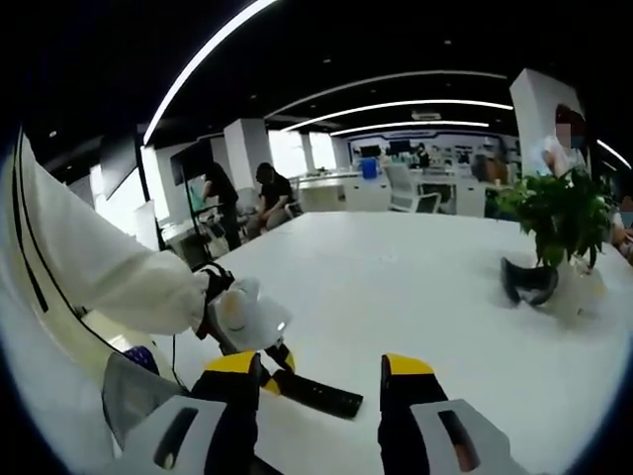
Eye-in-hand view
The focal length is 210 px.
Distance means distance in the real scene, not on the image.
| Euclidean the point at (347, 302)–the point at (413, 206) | 172cm |
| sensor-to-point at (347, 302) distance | 47cm |
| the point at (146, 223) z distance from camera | 69cm |
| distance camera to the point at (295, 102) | 323cm |
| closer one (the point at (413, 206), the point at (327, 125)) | the point at (413, 206) |
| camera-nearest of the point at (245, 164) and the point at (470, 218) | the point at (470, 218) |
